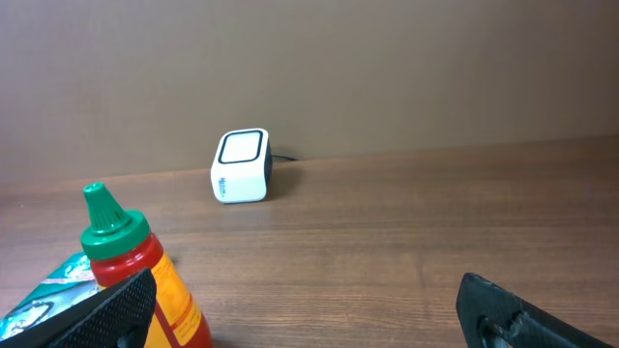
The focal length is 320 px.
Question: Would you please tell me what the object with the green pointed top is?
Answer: It is a squeeze bottle that looks like a sauce bottle.

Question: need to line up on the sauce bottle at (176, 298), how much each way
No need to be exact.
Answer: Left by 10 centimeters, down by 12 centimeters.

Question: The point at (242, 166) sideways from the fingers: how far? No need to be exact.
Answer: Left by 11 centimeters.

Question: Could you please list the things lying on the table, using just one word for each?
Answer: Bottle, packet, device

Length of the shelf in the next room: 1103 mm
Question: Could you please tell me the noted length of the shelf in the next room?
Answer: It is 1103 mm.

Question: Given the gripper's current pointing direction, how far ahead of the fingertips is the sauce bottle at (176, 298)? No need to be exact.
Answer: 11 centimeters.

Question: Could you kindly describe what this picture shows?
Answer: A wooden surface against a plain wall holds a red and orange bottle with a green top, a shiny teal item and a small white box-like device, with dark gripper fingers at the lower edge.

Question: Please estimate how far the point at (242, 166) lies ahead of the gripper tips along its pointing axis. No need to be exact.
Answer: 39 centimeters.

